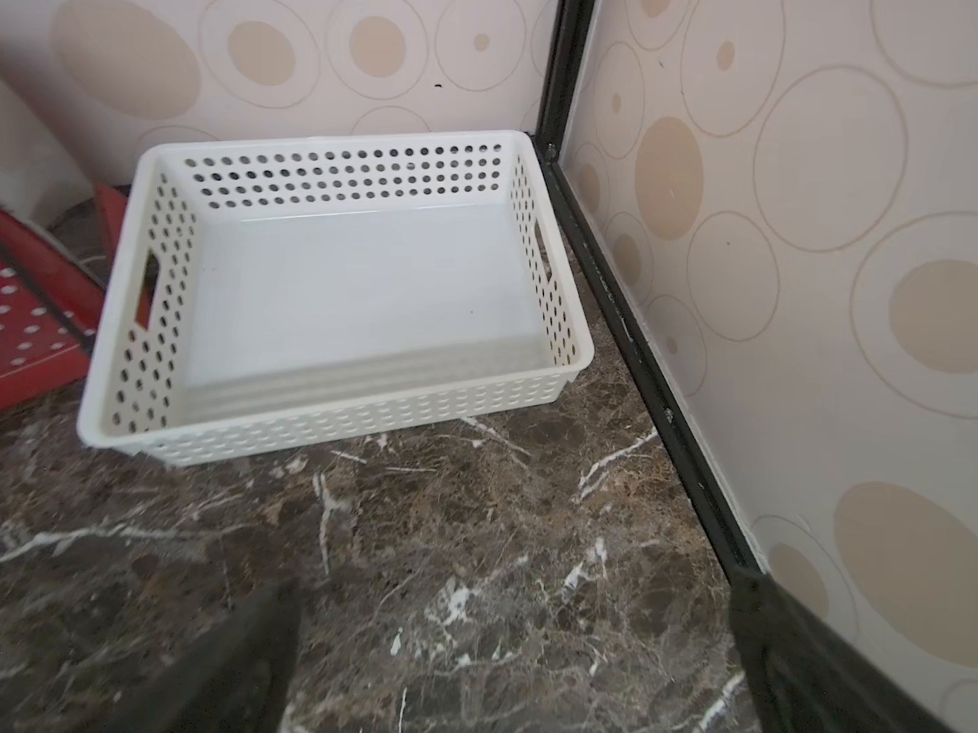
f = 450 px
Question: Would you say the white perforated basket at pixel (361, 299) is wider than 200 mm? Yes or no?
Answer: Yes.

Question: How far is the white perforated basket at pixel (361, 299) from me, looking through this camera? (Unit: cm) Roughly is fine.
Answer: About 43 cm.

